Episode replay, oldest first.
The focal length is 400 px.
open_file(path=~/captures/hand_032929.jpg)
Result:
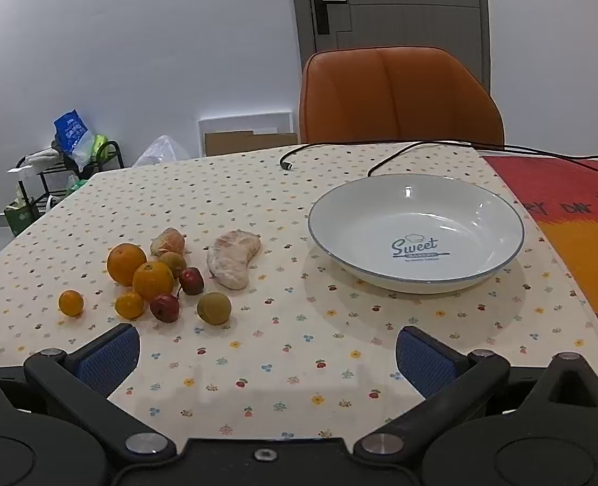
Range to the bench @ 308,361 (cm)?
27.4 centimeters.
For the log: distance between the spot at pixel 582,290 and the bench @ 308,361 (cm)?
25.7 centimeters.
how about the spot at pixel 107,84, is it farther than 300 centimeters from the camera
No.
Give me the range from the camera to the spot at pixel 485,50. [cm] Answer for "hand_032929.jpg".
154.0 centimeters.
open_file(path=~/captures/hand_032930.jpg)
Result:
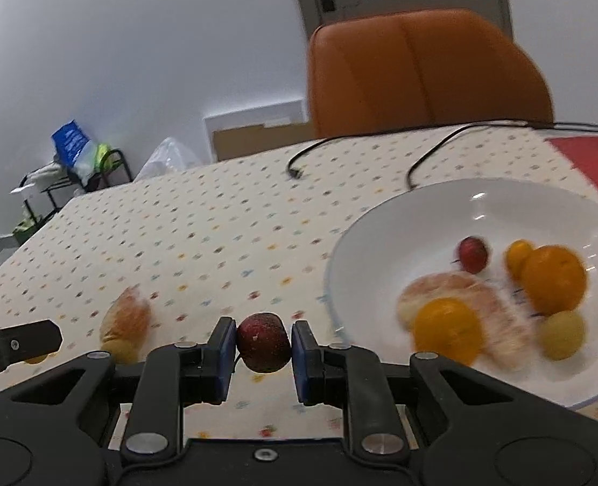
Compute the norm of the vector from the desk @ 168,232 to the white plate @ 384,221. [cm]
22.8 centimeters.
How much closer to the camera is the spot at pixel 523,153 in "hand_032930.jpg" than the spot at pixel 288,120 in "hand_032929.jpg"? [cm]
138.1 centimeters.
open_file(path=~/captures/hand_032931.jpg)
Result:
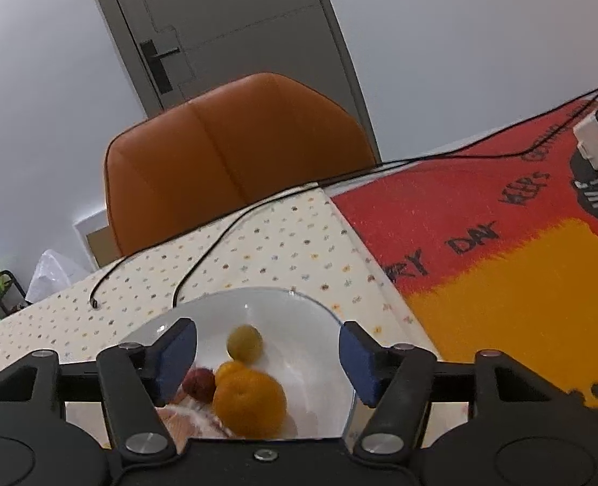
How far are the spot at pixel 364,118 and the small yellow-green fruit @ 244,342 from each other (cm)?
158.3 centimeters.
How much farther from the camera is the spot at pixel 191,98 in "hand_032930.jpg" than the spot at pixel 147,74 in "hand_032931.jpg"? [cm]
22.0 centimeters.
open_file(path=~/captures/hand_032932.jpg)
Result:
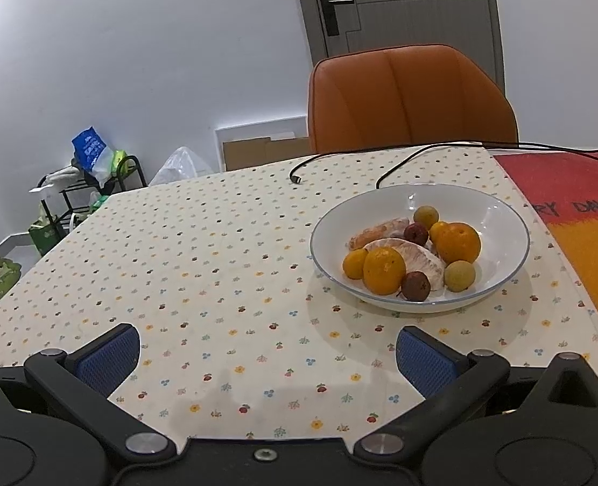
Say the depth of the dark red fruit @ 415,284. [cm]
31.3 centimeters.
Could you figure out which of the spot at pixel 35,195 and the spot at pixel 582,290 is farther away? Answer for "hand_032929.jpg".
The spot at pixel 35,195.
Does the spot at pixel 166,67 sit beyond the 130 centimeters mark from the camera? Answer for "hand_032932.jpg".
Yes.
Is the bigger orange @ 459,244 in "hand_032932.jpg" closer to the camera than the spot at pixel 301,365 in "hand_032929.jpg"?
No.
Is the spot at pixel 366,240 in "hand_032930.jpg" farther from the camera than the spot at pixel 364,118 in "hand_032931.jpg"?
No.
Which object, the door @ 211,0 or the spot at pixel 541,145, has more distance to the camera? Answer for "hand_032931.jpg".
The door @ 211,0.
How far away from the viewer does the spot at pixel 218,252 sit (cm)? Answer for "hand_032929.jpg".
37.4 centimeters.
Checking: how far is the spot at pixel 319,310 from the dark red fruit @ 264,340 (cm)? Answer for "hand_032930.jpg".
13.9 centimeters.
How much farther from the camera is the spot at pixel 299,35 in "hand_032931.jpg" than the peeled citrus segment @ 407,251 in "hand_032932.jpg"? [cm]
113.8 centimeters.
